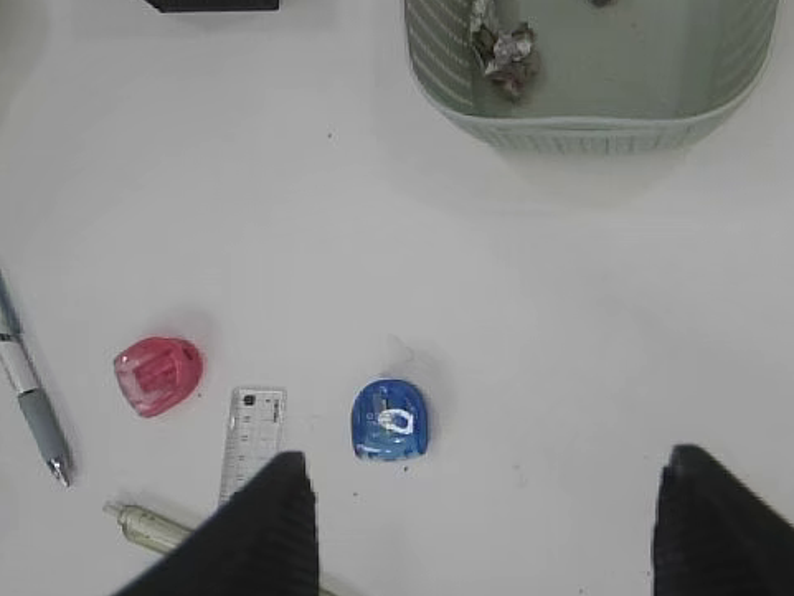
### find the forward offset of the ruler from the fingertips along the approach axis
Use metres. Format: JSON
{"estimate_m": 0.271}

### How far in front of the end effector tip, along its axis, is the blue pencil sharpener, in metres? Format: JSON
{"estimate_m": 0.241}

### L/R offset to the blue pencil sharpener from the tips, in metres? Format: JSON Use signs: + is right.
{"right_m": -0.042}

